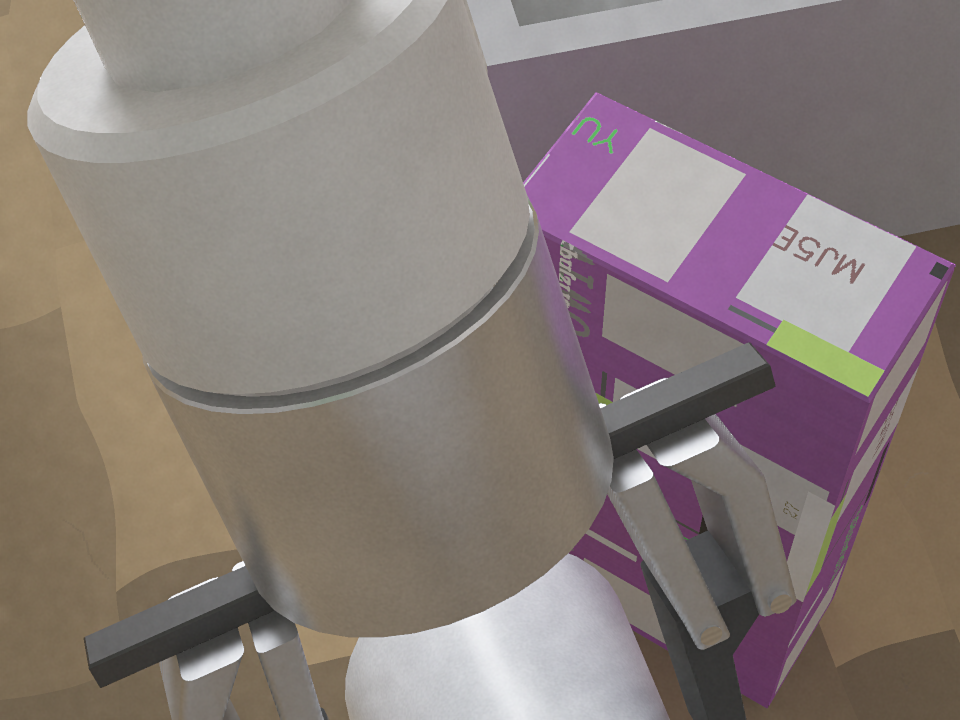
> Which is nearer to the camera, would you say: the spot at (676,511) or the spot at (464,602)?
spot at (464,602)
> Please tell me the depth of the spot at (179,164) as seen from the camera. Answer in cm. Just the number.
24.6
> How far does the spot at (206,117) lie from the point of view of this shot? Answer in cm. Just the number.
24.4
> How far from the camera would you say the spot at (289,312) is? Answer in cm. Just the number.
25.9
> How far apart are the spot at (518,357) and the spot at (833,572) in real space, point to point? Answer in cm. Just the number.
21.9
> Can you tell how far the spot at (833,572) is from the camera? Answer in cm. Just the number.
47.3
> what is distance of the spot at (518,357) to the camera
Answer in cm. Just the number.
28.1
